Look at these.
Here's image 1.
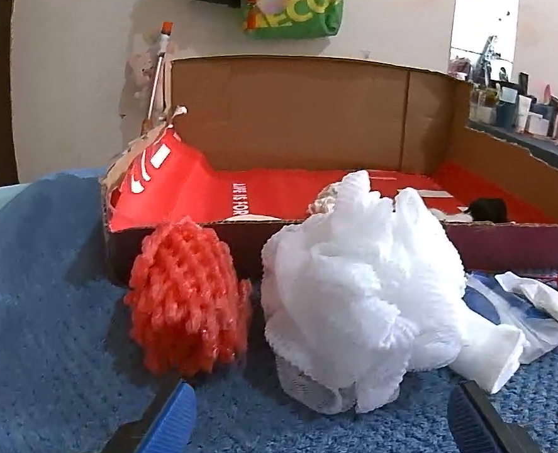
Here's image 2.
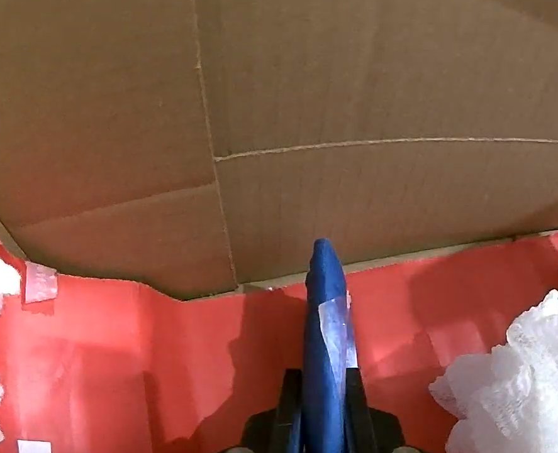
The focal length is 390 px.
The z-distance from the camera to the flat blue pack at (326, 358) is 3.6 inches.
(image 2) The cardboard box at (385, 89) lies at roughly 3.6 inches from the camera.
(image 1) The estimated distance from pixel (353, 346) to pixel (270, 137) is 13.9 inches.
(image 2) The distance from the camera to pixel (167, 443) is 4.1 inches.
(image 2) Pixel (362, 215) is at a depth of 5.2 inches.
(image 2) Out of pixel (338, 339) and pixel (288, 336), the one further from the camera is pixel (288, 336).
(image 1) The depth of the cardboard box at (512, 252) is 9.2 inches.
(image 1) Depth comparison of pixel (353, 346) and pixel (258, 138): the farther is pixel (258, 138).
